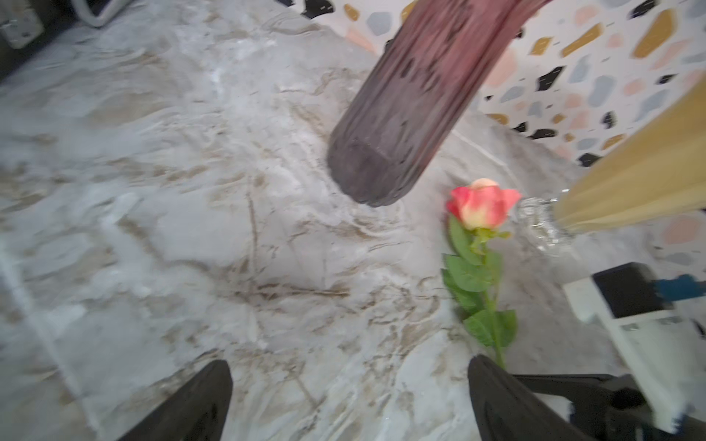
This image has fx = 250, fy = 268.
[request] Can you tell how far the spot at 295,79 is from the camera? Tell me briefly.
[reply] About 310 mm.
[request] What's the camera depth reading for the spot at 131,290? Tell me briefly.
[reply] The camera is 167 mm from the spot at 131,290.
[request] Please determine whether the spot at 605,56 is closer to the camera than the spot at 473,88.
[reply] nope
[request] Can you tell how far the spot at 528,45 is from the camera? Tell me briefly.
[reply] I'd say 406 mm.
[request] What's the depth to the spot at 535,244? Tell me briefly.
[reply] Looks like 358 mm.
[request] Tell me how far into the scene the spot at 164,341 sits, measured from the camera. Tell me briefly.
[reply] It's about 163 mm away.
